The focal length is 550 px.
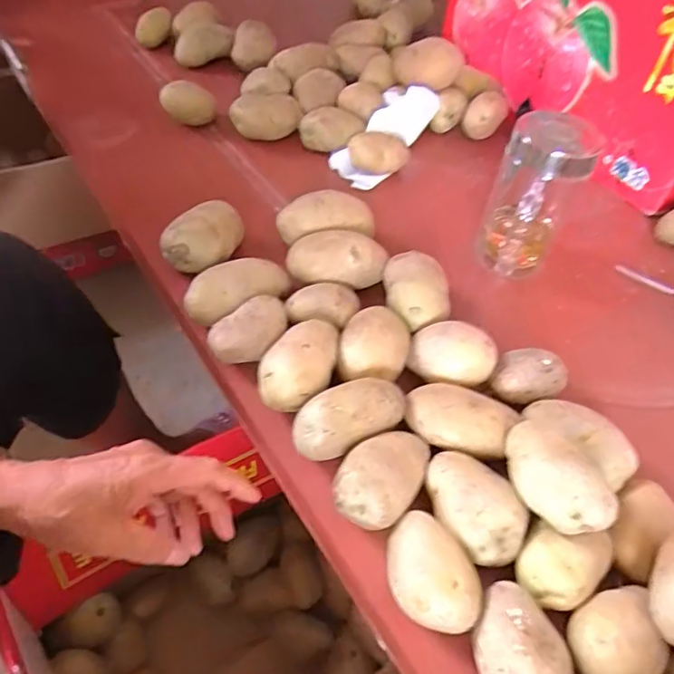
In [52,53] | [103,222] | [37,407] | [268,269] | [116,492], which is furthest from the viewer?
[103,222]

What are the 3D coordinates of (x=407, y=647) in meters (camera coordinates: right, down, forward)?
(0.043, 0.191, 0.337)

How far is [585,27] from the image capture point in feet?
2.008

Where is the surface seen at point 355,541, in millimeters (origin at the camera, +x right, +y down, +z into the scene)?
(12, 136, 364)

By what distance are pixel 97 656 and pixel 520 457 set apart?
0.495 m

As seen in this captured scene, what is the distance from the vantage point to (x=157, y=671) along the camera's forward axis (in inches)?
23.18

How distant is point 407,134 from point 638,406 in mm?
409

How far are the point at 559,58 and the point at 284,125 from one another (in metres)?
0.339

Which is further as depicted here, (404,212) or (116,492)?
(404,212)

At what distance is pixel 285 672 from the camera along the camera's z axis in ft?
1.979

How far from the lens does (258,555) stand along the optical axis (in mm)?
687

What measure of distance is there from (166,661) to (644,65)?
818 millimetres

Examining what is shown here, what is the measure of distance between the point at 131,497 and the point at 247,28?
69.2cm

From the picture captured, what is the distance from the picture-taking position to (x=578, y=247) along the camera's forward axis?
0.575 m

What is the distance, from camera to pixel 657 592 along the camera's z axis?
1.016ft

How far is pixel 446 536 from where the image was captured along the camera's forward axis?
341 mm

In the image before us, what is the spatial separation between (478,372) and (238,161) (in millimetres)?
382

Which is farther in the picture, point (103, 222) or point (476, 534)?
point (103, 222)

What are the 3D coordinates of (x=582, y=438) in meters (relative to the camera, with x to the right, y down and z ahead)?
(0.171, 0.071, 0.381)

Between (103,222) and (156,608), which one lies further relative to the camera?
(103,222)

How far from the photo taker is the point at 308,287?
476mm

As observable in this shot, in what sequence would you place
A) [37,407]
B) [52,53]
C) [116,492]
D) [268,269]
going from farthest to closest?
1. [52,53]
2. [37,407]
3. [268,269]
4. [116,492]

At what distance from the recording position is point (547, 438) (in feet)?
1.177
